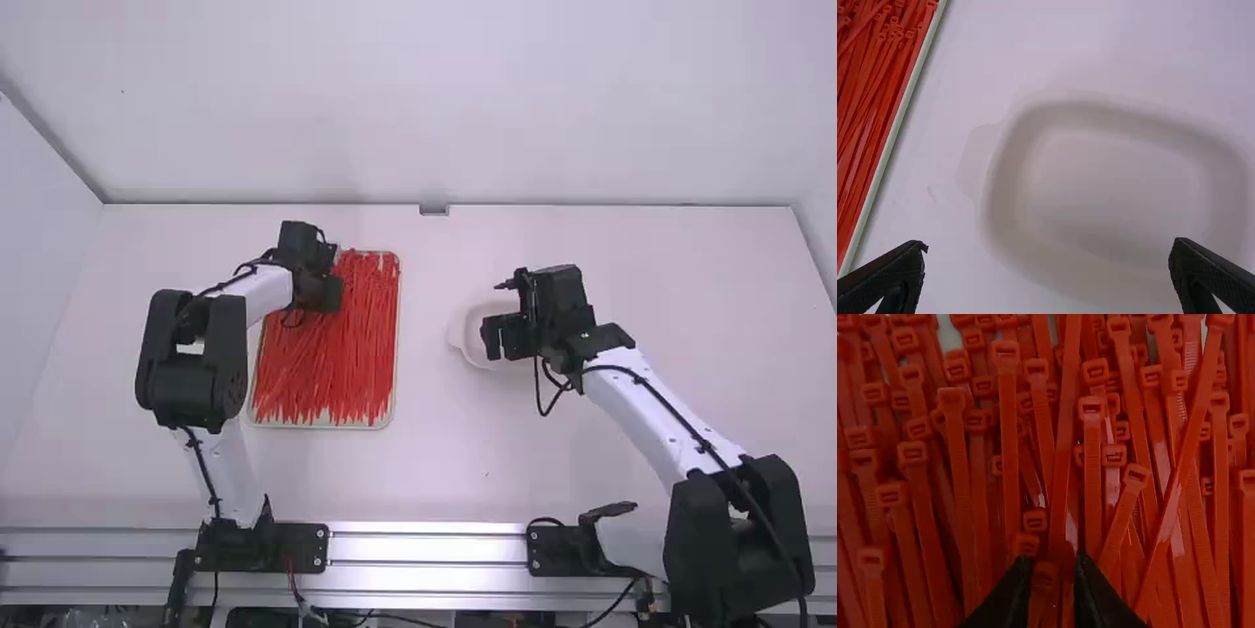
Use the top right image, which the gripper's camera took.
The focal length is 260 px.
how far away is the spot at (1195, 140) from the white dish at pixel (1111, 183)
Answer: roughly 7.3 cm
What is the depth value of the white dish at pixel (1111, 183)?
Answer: Somewhere near 22.1 cm.
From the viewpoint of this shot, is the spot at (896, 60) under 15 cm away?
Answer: No
